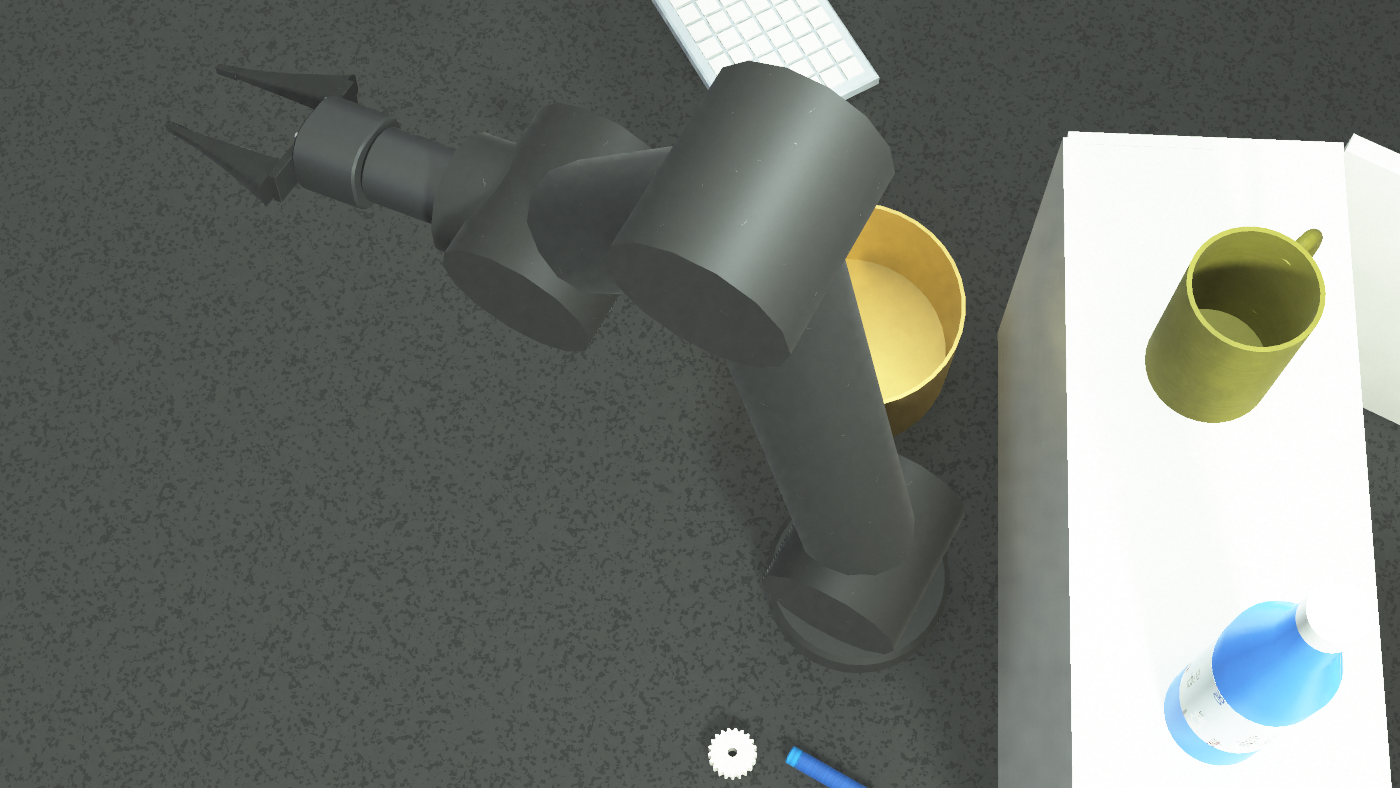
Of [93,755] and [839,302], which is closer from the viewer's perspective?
[839,302]

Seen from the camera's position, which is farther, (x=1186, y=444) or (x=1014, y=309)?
(x=1014, y=309)

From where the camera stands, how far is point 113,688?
139.9 centimetres

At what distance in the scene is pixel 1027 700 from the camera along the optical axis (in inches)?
48.44

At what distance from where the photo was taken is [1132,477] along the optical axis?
1.106m

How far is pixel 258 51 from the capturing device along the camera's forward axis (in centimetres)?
159.8

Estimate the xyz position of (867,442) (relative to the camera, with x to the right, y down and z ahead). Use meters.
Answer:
(0.100, 0.029, 1.104)

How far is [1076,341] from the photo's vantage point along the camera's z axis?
1138mm

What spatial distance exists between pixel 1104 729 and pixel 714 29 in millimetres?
760

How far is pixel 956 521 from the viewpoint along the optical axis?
131.1 centimetres

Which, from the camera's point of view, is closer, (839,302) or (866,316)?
(839,302)

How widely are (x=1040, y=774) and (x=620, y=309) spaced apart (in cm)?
54.0

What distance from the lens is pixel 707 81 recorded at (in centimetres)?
156.4

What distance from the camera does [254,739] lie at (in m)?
1.383

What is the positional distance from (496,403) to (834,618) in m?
0.347

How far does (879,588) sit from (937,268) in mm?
300

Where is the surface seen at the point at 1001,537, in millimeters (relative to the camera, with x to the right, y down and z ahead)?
(230, 109, 1406)
